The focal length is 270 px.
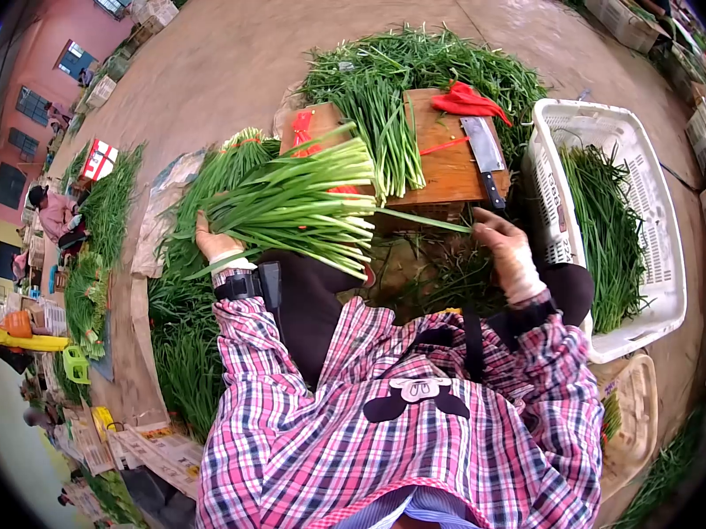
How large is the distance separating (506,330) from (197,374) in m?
0.87

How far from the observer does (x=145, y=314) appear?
0.85 m

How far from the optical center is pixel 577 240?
0.43 meters

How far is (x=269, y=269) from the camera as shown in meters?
0.38

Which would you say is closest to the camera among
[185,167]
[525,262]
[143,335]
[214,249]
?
[525,262]

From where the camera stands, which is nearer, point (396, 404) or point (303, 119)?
point (396, 404)

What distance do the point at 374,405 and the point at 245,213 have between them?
0.30 metres

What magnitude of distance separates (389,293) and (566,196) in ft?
1.97

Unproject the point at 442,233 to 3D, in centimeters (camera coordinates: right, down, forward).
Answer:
(29.5, -10.0, 85.7)

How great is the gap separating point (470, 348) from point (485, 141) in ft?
1.61

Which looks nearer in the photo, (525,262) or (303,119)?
(525,262)

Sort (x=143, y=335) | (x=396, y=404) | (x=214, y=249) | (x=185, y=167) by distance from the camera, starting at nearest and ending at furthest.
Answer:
1. (x=396, y=404)
2. (x=214, y=249)
3. (x=143, y=335)
4. (x=185, y=167)

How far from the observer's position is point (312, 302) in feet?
1.73

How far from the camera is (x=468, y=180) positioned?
0.57m

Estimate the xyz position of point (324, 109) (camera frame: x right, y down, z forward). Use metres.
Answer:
(-0.086, -0.460, 0.709)

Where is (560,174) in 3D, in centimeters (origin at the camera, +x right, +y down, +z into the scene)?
(47.0, -19.5, 45.2)

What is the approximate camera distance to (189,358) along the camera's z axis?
29.46 inches

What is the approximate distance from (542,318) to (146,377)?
68.36 inches

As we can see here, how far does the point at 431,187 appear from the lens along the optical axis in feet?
1.93

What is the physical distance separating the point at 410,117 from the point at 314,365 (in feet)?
2.04

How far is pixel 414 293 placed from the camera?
2.824ft

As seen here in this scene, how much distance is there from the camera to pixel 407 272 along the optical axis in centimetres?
87.2

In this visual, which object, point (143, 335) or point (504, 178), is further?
point (143, 335)
